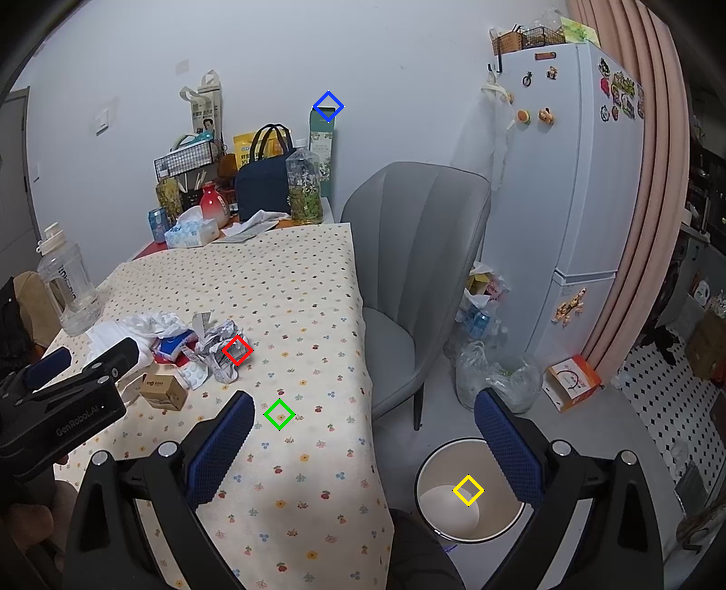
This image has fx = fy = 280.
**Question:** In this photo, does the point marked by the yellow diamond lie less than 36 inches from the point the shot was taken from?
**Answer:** Yes

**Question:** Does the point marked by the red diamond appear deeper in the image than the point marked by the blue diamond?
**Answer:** No

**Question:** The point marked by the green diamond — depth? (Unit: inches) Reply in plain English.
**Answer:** It's 9.9 inches away.

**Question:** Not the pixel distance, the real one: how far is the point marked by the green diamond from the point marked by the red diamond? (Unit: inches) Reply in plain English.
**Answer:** About 3.4 inches.

